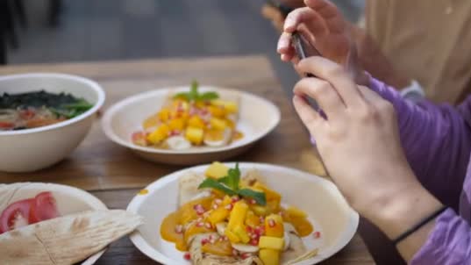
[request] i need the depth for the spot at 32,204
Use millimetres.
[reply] 1010 mm
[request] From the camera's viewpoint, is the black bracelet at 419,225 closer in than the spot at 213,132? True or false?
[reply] true
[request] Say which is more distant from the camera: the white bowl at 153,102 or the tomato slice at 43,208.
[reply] the white bowl
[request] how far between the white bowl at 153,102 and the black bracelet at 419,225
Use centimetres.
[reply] 53.5 cm
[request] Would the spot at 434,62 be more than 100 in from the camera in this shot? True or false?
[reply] false
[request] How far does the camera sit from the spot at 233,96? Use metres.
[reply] 1.336 m
